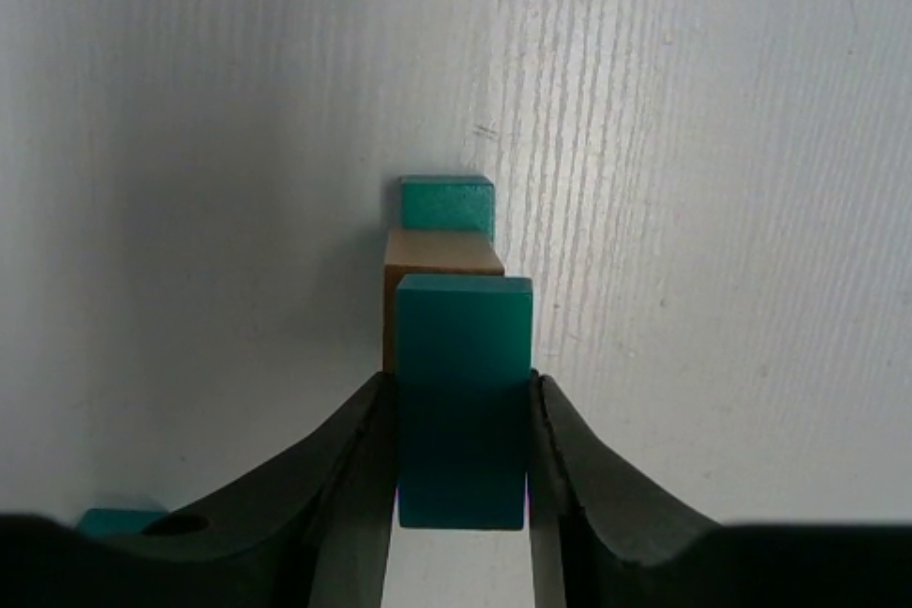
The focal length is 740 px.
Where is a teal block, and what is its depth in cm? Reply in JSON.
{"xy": [464, 325], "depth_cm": 13.4}
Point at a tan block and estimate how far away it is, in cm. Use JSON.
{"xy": [413, 250], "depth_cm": 17.3}
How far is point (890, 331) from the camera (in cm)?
24.8
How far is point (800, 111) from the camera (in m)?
0.224
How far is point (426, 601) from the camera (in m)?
0.253
